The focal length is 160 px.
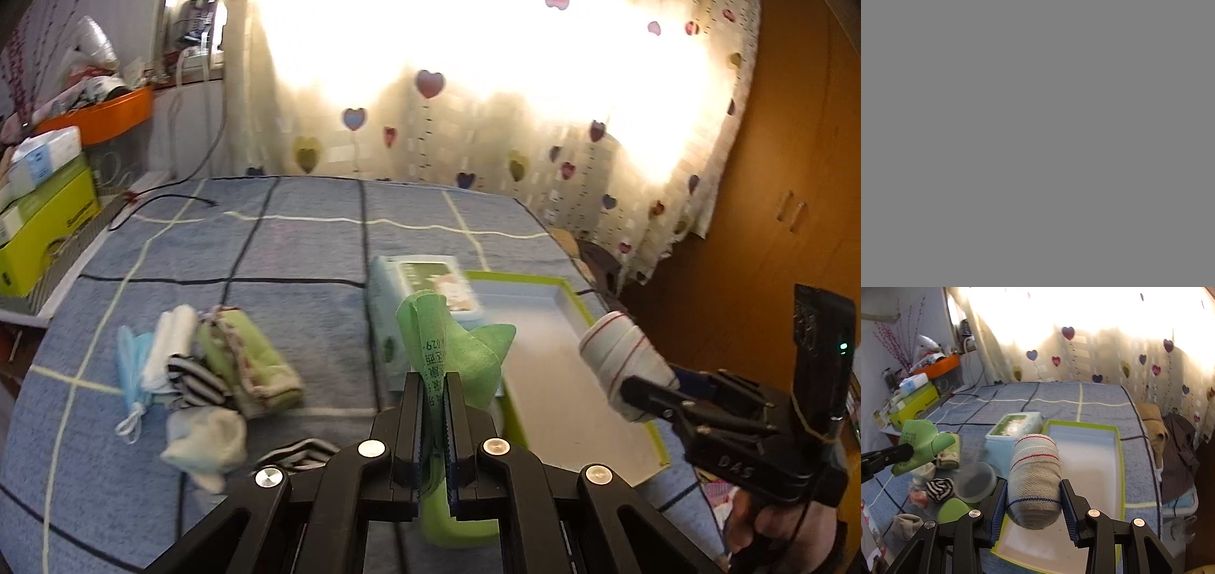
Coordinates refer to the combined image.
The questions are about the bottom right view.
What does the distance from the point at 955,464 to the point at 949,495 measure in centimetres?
8.2

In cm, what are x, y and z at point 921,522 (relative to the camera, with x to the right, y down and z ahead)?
(-20.6, 15.7, 17.8)

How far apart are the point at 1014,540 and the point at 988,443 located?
0.526ft

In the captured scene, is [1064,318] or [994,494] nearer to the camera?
[994,494]

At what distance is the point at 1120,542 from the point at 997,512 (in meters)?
0.073

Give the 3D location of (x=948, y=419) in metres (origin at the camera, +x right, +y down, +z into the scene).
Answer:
(-0.327, -0.046, 0.500)

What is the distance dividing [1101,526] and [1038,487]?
0.049m

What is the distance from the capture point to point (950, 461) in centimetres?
29.4

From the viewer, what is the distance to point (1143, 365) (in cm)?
47.8

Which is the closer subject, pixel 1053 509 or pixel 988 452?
pixel 1053 509

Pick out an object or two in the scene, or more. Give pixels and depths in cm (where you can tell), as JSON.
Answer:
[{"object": "wipes pack", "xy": [1013, 434], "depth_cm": 25.8}, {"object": "clear tub", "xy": [975, 479]}, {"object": "rolled bandage", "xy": [1035, 474], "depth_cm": 10.6}, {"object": "white tray", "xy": [1096, 464], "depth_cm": 27.1}]

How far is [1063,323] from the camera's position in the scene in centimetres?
53.3

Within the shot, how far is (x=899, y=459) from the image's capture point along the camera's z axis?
12.2 cm

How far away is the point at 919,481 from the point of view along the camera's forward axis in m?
0.252

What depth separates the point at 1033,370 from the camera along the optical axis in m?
0.627

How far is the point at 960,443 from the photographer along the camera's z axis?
1.231ft

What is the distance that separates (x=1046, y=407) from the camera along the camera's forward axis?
0.449 meters

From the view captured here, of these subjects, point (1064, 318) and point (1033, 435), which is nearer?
point (1033, 435)
